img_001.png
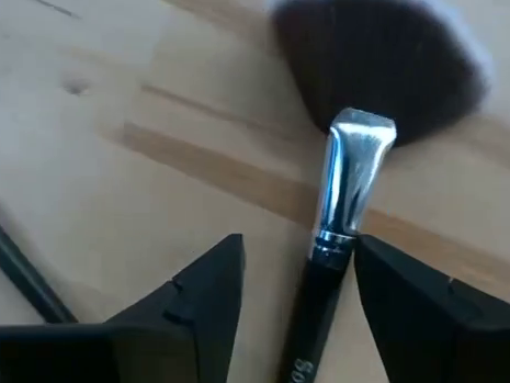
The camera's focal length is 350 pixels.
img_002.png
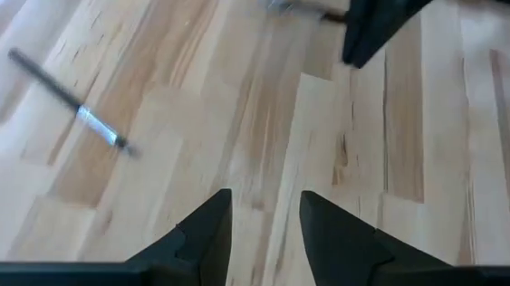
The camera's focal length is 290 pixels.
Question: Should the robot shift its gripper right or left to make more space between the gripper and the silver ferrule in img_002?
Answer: Right

